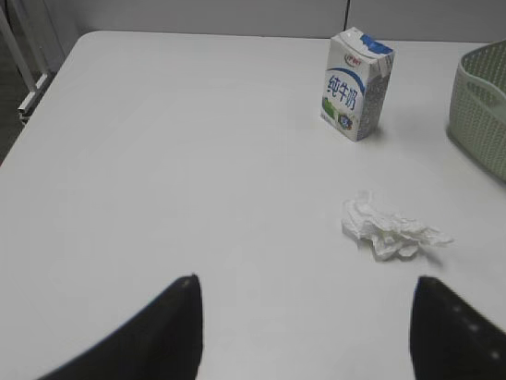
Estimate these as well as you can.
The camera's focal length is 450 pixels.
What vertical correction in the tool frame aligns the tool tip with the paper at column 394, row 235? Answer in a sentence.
It's 10.6 cm down in the gripper's frame.

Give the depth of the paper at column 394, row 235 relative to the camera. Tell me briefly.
Roughly 39.3 cm from the viewpoint.

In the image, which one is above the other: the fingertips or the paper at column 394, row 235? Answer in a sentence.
The paper at column 394, row 235 appears above the fingertips in the image.

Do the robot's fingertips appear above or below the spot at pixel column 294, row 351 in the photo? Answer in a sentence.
In the photo, the robot's fingertips are above the spot at pixel column 294, row 351.

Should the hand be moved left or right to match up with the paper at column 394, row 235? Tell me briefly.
Going by the photo, right.

